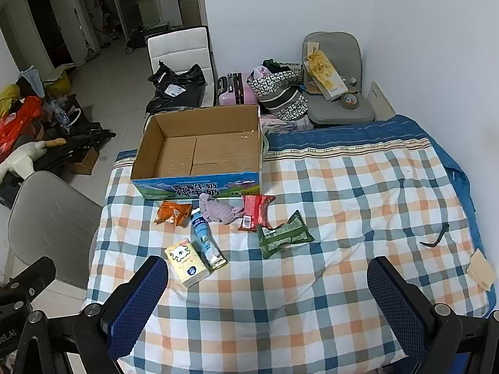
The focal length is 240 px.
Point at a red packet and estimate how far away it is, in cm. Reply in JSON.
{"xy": [254, 212], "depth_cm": 56.3}
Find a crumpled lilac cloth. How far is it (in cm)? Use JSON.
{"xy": [219, 212], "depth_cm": 56.1}
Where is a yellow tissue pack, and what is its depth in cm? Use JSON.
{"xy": [186, 262], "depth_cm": 46.8}
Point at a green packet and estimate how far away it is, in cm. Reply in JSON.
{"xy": [284, 234], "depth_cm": 51.6}
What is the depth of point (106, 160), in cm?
164.7
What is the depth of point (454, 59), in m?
0.554
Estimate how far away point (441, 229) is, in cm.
54.7
